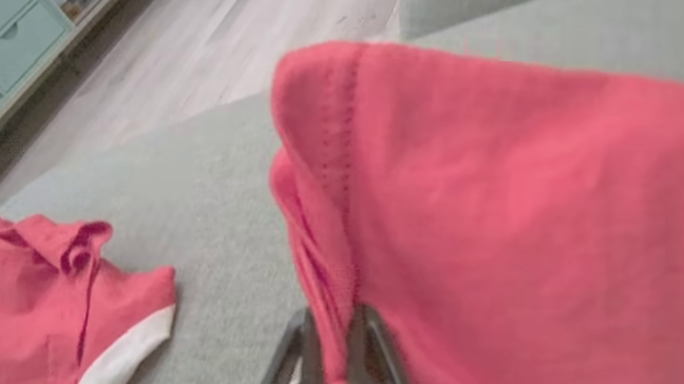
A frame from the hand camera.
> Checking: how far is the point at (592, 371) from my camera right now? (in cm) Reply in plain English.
Relative to the camera, the point at (592, 371) sits at a depth of 9.8 cm.
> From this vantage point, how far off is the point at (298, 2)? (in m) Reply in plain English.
In this image, the depth of the point at (298, 2) is roughly 1.627 m.
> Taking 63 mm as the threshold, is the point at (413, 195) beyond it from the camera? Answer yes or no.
yes
